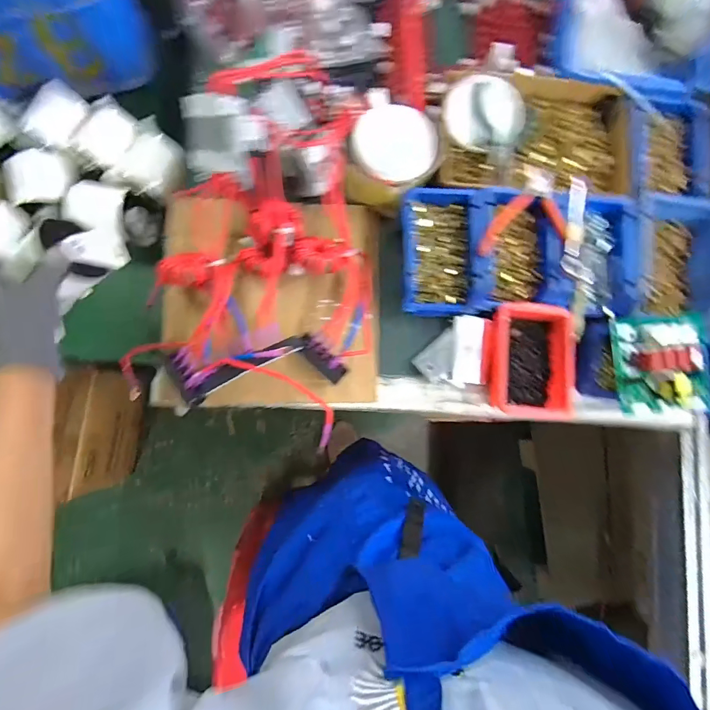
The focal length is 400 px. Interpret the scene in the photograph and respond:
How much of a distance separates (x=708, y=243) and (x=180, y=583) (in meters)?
1.492

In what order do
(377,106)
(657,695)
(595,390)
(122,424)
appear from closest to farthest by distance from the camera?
(657,695), (377,106), (595,390), (122,424)

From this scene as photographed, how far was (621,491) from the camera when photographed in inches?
37.30

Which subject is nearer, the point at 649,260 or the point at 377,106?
the point at 377,106

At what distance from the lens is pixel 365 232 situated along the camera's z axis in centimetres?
58.9

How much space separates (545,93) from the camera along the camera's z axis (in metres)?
0.597

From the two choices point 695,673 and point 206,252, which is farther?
point 695,673

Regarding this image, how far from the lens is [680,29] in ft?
1.845

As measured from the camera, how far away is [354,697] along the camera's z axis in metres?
0.183

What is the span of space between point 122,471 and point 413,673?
1215 mm

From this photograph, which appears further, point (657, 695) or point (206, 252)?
point (206, 252)

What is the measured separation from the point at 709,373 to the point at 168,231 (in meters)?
0.751

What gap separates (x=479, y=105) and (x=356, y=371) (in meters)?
0.415

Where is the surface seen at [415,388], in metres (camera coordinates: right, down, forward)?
(0.085, 0.047, 0.565)

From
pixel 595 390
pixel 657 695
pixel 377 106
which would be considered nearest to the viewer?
pixel 657 695

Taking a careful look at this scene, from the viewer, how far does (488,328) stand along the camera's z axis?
0.563 meters

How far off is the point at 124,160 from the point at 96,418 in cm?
69.6

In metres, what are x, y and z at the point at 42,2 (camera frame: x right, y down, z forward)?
(-0.416, -0.469, 0.535)

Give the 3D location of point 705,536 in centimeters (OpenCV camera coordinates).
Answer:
(53.0, 27.4, 60.8)

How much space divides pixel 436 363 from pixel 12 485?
1.521ft

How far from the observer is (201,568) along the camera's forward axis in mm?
1231

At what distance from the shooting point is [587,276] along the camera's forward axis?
1.854ft

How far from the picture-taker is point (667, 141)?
0.595m
